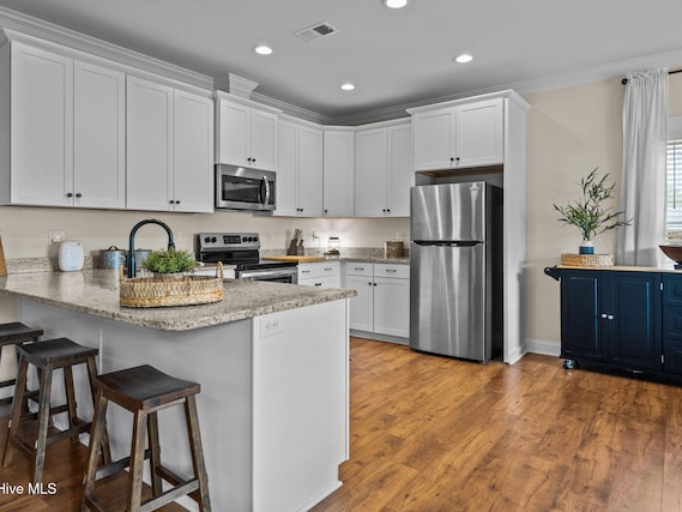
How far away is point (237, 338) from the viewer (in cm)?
167

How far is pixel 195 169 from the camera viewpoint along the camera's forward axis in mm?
3861

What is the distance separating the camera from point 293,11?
3.04 m

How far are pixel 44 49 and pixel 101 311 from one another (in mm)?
2299

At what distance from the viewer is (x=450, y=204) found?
4.23 meters

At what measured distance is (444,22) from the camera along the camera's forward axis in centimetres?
321

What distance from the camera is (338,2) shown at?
2.94 metres

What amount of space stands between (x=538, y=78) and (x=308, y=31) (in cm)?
241

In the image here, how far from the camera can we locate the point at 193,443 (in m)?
1.69

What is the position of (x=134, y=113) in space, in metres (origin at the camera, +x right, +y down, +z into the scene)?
(-1.57, -1.09, 3.41)

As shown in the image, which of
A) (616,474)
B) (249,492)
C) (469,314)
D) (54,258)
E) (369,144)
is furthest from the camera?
(369,144)

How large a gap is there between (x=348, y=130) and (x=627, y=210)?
9.67 ft

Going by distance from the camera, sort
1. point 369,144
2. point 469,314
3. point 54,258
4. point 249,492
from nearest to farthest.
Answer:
point 249,492, point 54,258, point 469,314, point 369,144

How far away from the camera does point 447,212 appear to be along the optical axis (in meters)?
4.25

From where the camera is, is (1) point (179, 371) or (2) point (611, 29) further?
(2) point (611, 29)

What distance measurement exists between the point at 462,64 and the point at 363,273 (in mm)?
2292

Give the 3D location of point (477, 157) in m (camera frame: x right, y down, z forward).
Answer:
(1.28, -0.92, 4.27)

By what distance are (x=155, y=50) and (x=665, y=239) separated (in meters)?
4.54

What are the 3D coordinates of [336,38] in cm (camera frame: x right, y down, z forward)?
(-4, -167, 349)

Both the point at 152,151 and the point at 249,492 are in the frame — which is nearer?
the point at 249,492

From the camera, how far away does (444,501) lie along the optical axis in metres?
1.99

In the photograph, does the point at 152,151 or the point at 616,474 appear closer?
the point at 616,474

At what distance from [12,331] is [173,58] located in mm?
2511
